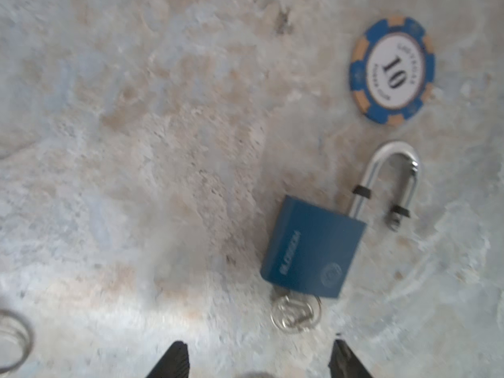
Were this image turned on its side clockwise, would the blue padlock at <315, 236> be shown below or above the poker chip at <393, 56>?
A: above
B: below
A: above

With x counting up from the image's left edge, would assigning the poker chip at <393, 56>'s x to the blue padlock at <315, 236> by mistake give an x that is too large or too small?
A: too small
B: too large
B: too large

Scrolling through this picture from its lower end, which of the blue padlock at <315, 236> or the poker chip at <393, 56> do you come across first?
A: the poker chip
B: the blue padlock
B: the blue padlock

